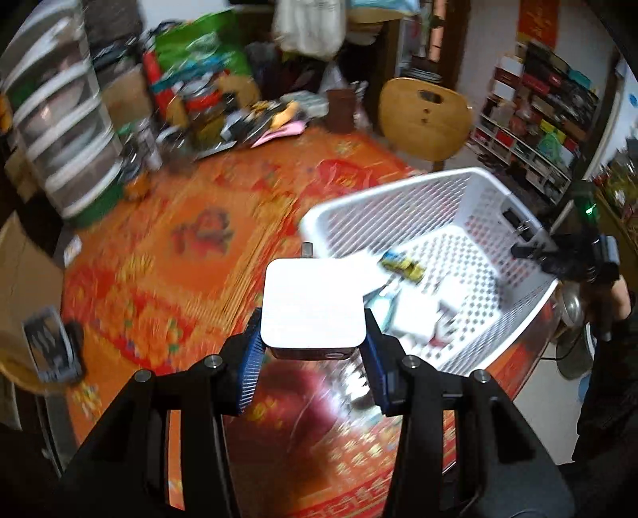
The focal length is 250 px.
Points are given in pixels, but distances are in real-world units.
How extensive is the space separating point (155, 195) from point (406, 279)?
543 millimetres

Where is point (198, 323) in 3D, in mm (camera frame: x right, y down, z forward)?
(-157, 99, 304)

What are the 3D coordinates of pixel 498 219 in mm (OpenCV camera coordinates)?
(288, -49, 300)

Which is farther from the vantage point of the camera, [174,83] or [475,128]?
[475,128]

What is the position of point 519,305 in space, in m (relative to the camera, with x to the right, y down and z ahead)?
(0.284, 0.074, 0.242)

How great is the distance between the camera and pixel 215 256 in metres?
0.371

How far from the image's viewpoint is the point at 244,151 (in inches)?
22.17

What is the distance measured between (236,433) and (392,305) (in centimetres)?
24.2

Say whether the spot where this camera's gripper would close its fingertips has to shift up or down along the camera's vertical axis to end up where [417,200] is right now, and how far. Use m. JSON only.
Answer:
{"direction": "up", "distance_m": 0.105}

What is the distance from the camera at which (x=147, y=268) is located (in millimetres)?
357

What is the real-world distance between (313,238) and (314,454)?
238 millimetres

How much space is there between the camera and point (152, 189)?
0.492 m

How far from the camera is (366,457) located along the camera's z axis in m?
0.200

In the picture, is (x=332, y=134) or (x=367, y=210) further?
(x=332, y=134)

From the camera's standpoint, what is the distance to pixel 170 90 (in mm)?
729

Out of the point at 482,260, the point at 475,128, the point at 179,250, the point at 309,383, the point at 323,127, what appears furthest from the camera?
the point at 475,128

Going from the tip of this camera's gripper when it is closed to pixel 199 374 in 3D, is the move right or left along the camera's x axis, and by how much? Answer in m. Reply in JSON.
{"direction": "left", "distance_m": 0.037}

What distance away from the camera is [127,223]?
0.428 metres

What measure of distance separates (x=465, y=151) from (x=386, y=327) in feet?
8.987

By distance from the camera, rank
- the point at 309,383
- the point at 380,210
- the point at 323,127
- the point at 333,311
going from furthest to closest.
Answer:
1. the point at 323,127
2. the point at 380,210
3. the point at 309,383
4. the point at 333,311

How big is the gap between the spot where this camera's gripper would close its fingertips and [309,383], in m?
0.176

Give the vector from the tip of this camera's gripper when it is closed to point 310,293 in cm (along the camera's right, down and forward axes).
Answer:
(-0.1, -1.7, -2.6)

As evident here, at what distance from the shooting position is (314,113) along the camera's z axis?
667mm

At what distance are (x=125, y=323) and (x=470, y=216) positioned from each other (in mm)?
592

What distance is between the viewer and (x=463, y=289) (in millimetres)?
284

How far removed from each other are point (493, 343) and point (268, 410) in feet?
0.826

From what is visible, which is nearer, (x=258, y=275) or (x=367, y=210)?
(x=367, y=210)
